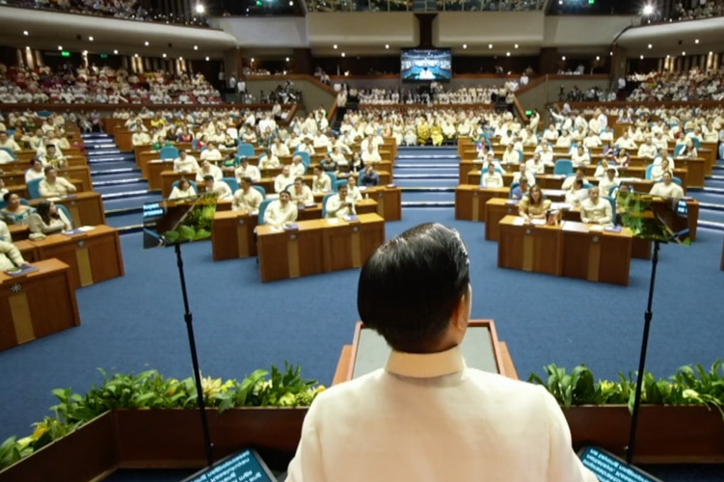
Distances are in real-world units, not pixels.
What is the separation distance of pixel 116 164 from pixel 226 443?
12155 millimetres

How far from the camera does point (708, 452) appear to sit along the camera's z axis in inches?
108

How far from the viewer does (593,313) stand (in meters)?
5.20

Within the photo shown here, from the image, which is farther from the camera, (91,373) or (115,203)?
(115,203)

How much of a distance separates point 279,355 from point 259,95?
68.4 ft

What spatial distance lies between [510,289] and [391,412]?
544 centimetres

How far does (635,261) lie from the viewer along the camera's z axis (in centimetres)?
681

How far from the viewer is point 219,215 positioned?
7232 millimetres

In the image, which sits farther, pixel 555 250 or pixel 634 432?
pixel 555 250

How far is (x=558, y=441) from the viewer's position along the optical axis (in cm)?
87

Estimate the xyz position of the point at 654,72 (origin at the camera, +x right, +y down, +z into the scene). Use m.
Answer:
(15.44, -8.91, 24.69)

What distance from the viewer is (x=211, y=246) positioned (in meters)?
7.83

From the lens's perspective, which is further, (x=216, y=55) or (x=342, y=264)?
(x=216, y=55)

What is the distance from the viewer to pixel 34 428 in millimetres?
3563

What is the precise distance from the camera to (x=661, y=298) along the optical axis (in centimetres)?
551

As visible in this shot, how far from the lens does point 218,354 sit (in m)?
4.50

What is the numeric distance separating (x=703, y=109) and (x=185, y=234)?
2015 cm

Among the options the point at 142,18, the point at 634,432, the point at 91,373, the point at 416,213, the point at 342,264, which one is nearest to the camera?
the point at 634,432

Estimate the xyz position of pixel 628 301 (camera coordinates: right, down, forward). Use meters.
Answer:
(3.07, 0.69, 5.52)

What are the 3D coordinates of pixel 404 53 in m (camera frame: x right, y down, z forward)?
(2.21, -9.80, 24.26)

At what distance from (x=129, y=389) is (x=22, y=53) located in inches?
893

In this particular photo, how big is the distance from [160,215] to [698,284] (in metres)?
6.19

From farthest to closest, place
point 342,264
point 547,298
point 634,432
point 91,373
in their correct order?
point 342,264 → point 547,298 → point 91,373 → point 634,432
